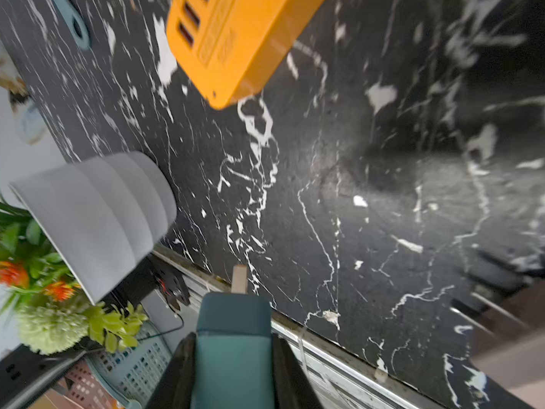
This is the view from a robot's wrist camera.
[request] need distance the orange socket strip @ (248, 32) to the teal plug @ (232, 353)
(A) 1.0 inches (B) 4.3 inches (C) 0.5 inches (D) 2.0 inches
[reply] (B)
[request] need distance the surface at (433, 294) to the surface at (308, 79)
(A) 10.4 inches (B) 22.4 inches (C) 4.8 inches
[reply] (C)
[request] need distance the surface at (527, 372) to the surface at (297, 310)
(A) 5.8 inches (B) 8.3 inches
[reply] (A)
